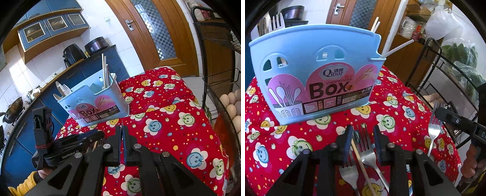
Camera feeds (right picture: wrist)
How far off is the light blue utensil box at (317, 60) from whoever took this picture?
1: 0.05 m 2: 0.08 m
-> 2
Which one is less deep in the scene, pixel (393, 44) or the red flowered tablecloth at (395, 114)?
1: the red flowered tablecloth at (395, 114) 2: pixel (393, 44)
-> 1
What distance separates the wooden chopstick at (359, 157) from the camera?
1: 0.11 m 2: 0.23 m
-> 1
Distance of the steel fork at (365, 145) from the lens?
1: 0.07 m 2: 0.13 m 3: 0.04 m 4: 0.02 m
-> 2
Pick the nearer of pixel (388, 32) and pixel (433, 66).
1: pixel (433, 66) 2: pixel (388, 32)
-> 1
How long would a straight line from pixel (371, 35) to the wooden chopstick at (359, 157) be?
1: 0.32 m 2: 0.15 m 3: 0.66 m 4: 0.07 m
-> 2
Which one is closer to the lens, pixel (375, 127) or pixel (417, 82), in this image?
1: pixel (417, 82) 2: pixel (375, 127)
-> 2
